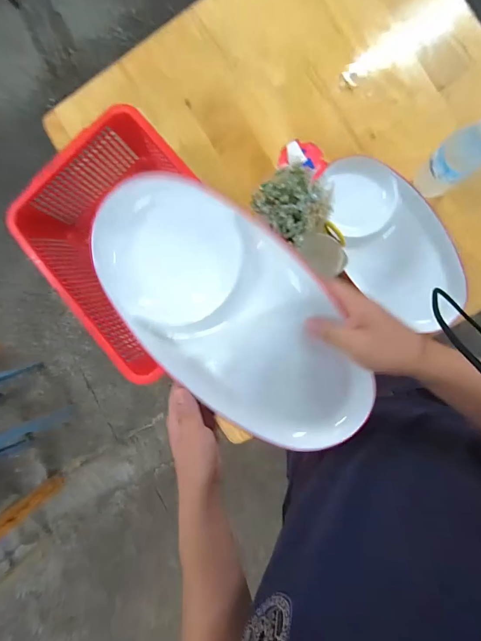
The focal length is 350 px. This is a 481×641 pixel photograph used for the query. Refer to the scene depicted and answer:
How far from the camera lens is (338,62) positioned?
2.058 feet

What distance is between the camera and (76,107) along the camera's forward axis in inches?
26.64

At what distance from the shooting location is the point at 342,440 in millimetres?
374

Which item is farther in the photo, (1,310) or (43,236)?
(1,310)

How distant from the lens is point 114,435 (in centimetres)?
149.8

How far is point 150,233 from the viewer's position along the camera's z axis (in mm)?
334

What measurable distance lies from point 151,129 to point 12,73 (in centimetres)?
162.1

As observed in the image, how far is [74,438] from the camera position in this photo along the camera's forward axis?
4.783 ft

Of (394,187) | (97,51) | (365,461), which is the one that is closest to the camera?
(365,461)

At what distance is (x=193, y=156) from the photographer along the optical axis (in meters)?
0.671

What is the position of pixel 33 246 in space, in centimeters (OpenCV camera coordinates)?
(-35.8, -12.7, 60.4)

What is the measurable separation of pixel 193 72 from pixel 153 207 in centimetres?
50.0

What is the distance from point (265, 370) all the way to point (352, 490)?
0.466 ft

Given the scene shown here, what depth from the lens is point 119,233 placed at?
1.084 ft

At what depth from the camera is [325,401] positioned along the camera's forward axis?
37.8 cm

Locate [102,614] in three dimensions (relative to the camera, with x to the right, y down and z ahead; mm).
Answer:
(-589, 1255, 1513)

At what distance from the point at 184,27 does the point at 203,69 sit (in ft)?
0.290

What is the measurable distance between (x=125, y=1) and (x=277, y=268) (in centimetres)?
169.9

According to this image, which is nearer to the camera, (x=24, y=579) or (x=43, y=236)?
(x=43, y=236)

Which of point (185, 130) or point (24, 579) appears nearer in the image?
point (185, 130)

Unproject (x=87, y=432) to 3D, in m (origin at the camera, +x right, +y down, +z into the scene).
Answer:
(-0.637, 0.465, 1.464)

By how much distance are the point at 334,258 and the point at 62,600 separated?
1978 mm

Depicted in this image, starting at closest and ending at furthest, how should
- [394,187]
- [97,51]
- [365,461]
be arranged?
[365,461]
[394,187]
[97,51]
